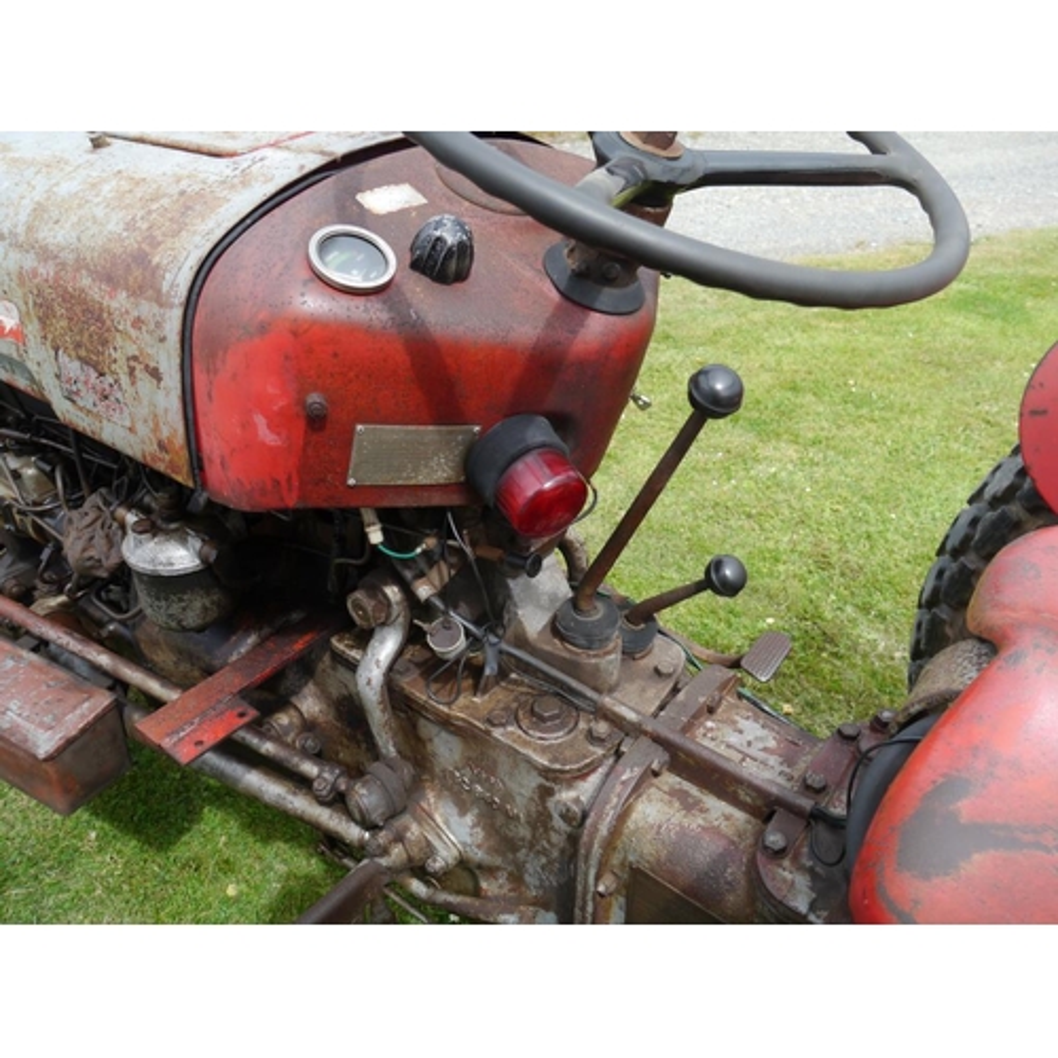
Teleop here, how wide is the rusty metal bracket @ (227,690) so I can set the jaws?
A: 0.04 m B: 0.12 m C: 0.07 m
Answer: C: 0.07 m
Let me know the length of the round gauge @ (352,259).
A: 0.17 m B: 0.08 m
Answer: B: 0.08 m
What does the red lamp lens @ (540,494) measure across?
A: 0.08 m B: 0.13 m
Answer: A: 0.08 m
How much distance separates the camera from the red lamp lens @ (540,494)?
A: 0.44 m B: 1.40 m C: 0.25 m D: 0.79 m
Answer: B: 1.40 m
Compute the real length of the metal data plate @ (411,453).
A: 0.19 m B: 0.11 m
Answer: B: 0.11 m
